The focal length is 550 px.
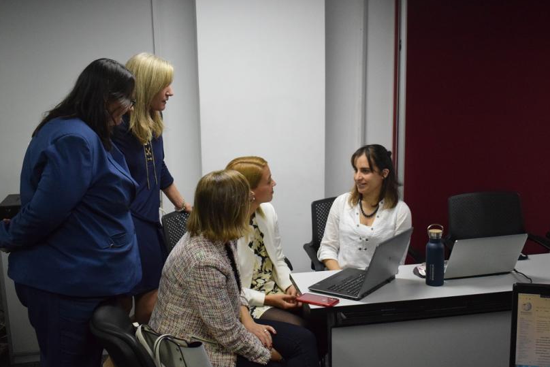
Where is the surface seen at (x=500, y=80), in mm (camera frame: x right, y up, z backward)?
(1620, 742, -3911)

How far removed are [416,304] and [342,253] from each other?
73 cm

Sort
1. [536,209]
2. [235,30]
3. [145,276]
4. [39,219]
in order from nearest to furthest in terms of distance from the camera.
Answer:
[39,219] → [145,276] → [235,30] → [536,209]

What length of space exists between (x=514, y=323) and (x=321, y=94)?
2.21 meters

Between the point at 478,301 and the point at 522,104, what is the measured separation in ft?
7.16

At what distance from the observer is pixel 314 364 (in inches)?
86.3

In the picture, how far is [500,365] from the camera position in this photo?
241 cm

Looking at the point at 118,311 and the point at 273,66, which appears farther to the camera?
the point at 273,66

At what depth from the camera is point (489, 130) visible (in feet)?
13.0

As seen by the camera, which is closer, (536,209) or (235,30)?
(235,30)

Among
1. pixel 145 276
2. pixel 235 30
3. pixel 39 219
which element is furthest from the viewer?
pixel 235 30

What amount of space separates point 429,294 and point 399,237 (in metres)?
0.27

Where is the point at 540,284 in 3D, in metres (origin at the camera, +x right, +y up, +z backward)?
(0.78, -0.30, -1.59)

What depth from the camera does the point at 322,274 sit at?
8.41ft

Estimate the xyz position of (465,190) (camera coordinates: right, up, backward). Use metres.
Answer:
(1.40, -0.06, -4.00)

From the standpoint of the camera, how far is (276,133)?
11.6 feet

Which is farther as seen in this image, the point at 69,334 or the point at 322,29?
the point at 322,29

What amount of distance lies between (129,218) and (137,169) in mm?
582

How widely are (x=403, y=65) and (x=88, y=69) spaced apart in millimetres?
2492

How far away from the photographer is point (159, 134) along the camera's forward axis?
8.37 ft

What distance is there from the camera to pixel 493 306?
2.35 m

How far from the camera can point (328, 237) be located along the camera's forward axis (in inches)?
118

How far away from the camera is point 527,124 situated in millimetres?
4003
